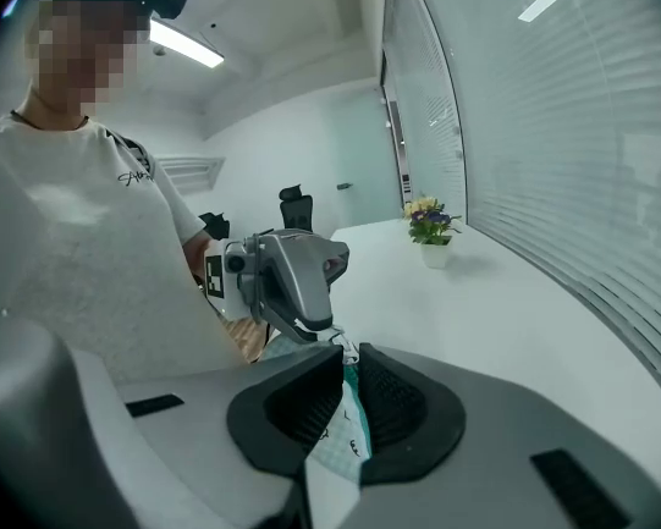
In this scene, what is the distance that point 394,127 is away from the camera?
77.44 inches

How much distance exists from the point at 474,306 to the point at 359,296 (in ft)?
0.765

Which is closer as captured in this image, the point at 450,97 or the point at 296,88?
the point at 450,97

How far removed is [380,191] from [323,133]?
1137 millimetres

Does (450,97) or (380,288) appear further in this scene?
(450,97)

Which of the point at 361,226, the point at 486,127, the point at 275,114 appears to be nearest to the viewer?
the point at 486,127

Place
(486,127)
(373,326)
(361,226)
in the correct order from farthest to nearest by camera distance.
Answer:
(361,226) → (486,127) → (373,326)

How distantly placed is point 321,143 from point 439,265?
8.352 feet

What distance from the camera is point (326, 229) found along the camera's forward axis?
2.801 metres

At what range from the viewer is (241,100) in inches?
87.41

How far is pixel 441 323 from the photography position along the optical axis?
27.0 centimetres

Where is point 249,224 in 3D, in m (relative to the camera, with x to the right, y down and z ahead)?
(-1.401, -0.682, 3.072)

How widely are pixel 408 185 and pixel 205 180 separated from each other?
338.8 centimetres

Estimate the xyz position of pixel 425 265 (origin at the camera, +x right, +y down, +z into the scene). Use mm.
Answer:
(245, 5, 441)

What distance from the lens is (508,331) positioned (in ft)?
0.657

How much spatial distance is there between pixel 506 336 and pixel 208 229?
2886 millimetres

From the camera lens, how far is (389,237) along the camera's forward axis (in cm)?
69.2

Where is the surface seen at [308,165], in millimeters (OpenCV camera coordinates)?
(-336, -1405, 2451)

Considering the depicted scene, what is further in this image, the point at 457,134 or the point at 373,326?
the point at 457,134

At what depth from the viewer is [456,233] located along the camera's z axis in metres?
0.565

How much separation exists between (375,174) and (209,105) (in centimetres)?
315.5

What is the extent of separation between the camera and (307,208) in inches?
81.77

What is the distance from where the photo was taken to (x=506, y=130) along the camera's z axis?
284 mm
